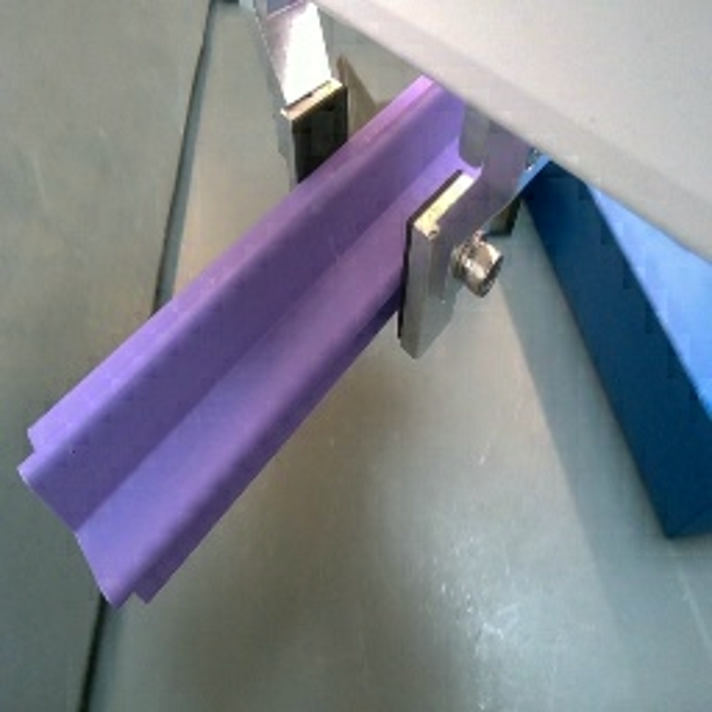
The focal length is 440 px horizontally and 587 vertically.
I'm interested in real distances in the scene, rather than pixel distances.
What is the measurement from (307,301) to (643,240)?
0.587 ft

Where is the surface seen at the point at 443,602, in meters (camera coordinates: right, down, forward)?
(0.041, 0.079, 0.184)

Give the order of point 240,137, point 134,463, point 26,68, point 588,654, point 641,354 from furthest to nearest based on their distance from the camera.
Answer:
point 240,137 → point 26,68 → point 641,354 → point 588,654 → point 134,463

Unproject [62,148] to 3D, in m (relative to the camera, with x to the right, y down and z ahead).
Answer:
(-0.160, -0.087, 0.241)

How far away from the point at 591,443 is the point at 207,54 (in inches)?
15.51

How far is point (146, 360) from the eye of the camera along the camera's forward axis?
4.23 inches

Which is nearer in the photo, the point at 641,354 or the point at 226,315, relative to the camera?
the point at 226,315

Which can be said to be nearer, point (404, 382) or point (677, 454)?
point (677, 454)

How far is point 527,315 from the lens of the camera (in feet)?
0.84

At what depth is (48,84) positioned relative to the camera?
0.822 feet

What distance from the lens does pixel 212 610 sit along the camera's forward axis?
7.19 inches

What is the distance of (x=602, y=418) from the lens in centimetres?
22.4

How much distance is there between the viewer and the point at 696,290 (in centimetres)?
19.7

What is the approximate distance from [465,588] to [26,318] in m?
0.21

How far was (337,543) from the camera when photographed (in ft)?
0.64

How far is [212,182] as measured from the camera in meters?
0.31

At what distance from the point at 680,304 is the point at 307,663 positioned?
0.20 meters

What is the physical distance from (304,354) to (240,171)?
22.8 cm

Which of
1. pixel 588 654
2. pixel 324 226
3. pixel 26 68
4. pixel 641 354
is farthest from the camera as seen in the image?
pixel 26 68

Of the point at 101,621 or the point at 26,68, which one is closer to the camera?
the point at 101,621

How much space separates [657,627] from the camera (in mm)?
179

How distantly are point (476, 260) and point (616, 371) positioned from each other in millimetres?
145

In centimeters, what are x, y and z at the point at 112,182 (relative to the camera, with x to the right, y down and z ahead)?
(-14.1, -7.8, 25.8)
